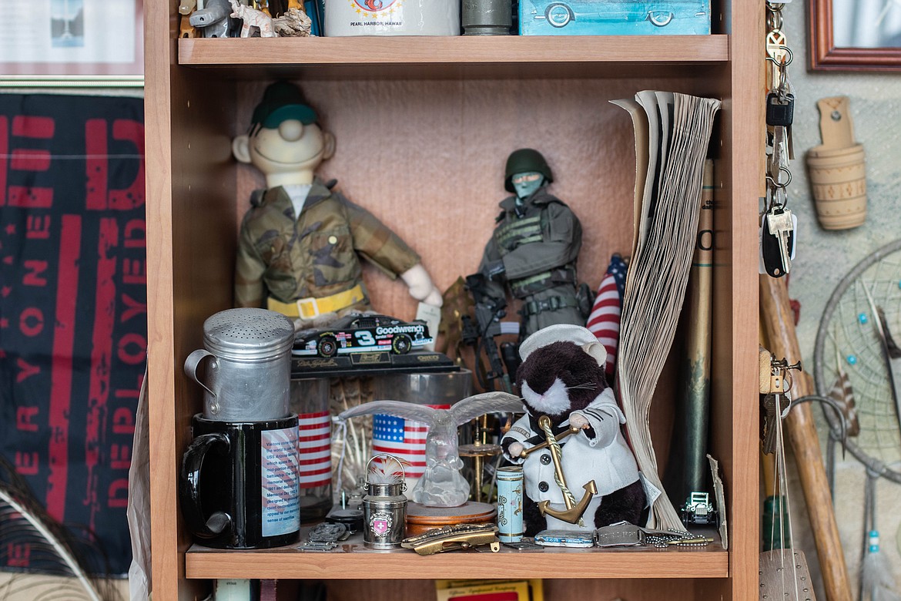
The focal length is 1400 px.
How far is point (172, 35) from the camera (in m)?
1.119
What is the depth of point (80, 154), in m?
1.401
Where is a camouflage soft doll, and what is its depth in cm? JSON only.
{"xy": [309, 224], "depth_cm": 132.1}
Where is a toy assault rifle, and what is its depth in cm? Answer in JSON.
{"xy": [487, 336], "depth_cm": 131.7}
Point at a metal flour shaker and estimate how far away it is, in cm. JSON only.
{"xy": [244, 365], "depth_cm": 112.8}
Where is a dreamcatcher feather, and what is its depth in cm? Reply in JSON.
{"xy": [845, 398], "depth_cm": 138.8}
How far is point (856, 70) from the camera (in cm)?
137.6
